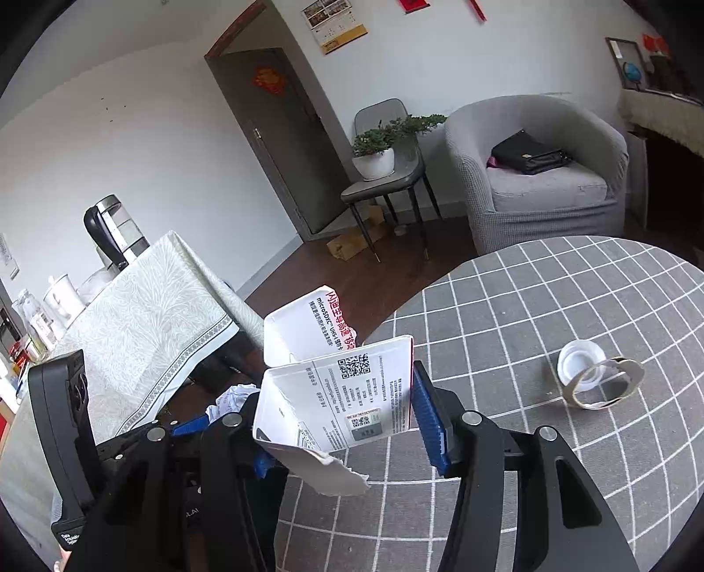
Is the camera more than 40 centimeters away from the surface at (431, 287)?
No
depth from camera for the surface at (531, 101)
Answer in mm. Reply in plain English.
Relative to the camera, the surface at (531, 101) sits at a depth of 801 millimeters.
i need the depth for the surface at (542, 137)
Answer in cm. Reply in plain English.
Looking through the camera, the surface at (542, 137) is about 84.0 centimeters away.
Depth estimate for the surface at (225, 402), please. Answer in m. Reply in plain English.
Looking through the camera, the surface at (225, 402) is about 0.187 meters away.
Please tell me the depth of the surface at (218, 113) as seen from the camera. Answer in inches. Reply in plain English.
Relative to the camera, the surface at (218, 113) sits at a depth of 64.1 inches.
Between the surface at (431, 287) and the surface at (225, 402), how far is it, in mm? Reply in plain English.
From the surface at (225, 402) to the surface at (431, 287) it is 234 millimeters.
